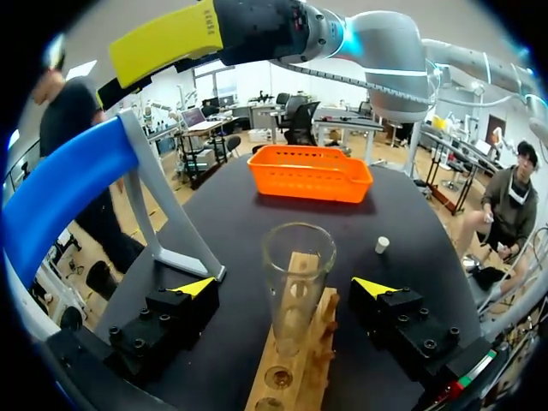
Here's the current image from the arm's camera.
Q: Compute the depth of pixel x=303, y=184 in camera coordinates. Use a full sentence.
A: The camera is separated from pixel x=303, y=184 by 1.3 ft.
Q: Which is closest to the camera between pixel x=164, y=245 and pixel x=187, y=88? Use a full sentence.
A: Checking pixel x=164, y=245 against pixel x=187, y=88, the one with less depth is pixel x=164, y=245.
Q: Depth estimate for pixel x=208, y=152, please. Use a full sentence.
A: Relative to the camera, pixel x=208, y=152 sits at a depth of 7.6 ft.
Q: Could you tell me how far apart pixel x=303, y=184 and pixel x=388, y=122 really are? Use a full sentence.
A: The distance from pixel x=303, y=184 to pixel x=388, y=122 is 14.2 ft.
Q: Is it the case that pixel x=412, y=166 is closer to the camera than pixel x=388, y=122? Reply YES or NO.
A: YES.
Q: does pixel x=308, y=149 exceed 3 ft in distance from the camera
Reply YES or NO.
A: NO.
